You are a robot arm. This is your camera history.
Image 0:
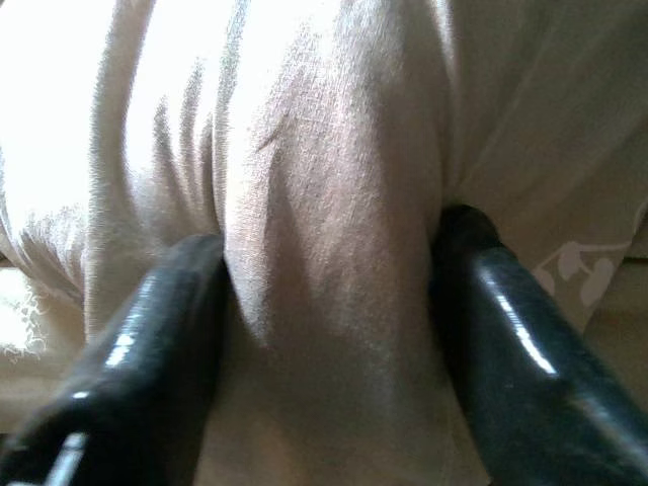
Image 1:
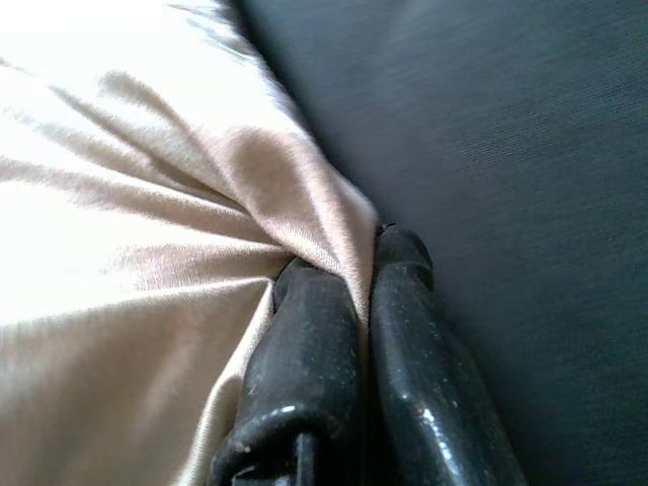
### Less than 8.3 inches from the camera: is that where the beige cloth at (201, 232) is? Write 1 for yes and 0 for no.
1

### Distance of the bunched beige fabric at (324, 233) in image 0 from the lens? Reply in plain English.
Relative to the camera, the bunched beige fabric at (324, 233) in image 0 sits at a depth of 2.9 inches.

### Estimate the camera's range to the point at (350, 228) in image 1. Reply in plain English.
The depth of the point at (350, 228) in image 1 is 2.9 inches.

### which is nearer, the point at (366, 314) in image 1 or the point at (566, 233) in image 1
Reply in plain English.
Checking the point at (366, 314) in image 1 against the point at (566, 233) in image 1, the one with less depth is the point at (366, 314) in image 1.

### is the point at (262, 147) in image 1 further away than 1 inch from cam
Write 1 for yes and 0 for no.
1

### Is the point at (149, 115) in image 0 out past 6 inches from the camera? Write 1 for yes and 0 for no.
0

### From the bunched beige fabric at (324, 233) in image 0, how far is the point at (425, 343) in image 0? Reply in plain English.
Straight-line distance, the bunched beige fabric at (324, 233) in image 0 to the point at (425, 343) in image 0: 1.1 inches.

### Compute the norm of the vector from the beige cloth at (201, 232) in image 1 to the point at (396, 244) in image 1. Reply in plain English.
The distance from the beige cloth at (201, 232) in image 1 to the point at (396, 244) in image 1 is 1.7 inches.

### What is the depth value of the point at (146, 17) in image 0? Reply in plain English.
The point at (146, 17) in image 0 is at a depth of 3.9 inches.

